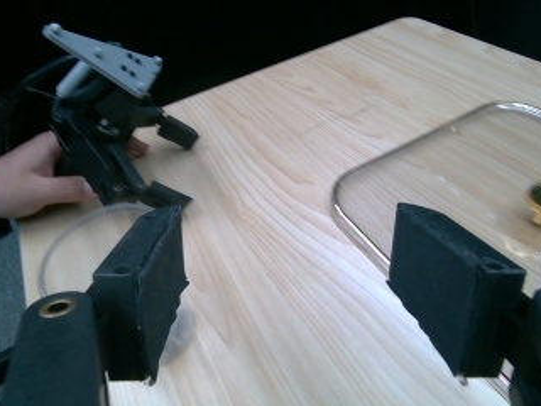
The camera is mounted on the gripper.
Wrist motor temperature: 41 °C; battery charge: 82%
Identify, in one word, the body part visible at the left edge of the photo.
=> Hand
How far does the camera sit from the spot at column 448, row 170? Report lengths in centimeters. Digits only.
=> 34.1
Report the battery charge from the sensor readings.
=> 82%
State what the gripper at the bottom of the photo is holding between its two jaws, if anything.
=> Nothing
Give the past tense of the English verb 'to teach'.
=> Taught
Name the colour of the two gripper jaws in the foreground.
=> Black
